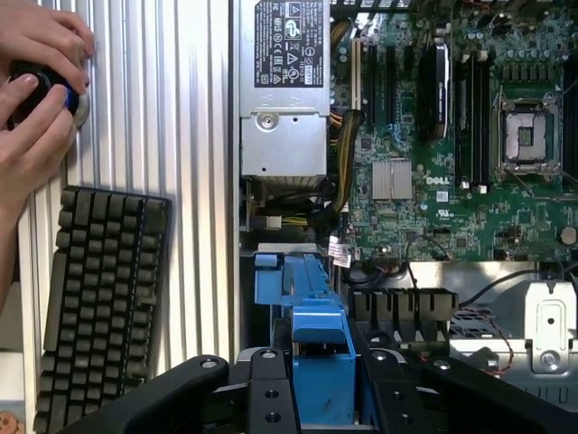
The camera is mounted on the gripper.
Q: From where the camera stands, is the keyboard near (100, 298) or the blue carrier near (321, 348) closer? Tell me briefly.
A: The blue carrier is closer.
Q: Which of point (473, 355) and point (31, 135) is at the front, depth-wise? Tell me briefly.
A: The closer one is point (473, 355).
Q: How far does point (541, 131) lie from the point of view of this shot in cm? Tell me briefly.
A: Maybe 40.5 centimetres.
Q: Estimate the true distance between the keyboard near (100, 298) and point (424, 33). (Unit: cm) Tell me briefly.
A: Estimated: 48.1 centimetres.
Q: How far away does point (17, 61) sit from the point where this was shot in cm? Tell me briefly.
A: 37.8 centimetres, roughly.
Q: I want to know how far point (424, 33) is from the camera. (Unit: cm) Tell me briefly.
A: I'd say 40.6 centimetres.
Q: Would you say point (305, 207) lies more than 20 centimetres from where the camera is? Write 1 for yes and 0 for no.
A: 1
